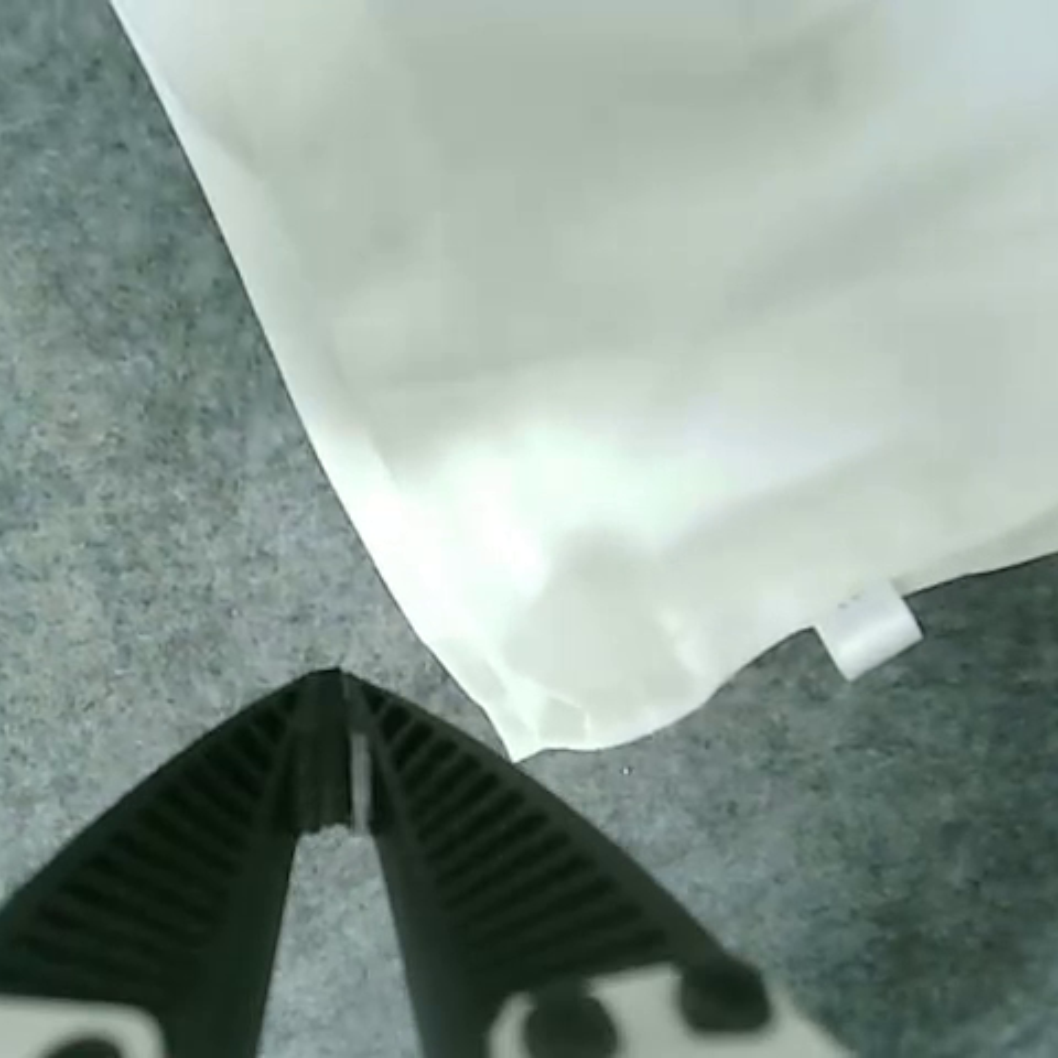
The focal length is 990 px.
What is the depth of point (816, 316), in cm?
15.2
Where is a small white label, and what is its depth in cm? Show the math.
Location: (869, 635)
Edges: (830, 653), (907, 606)
Size in pixels = sqrt((907 - 830)^2 + (653 - 606)^2) = 90 px
True size: about 1.5 cm
Depth = focal length * true size / size in pixels = 990 * 1.5 / 90 = 16.5 cm
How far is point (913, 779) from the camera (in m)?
0.190
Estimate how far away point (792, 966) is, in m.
0.209
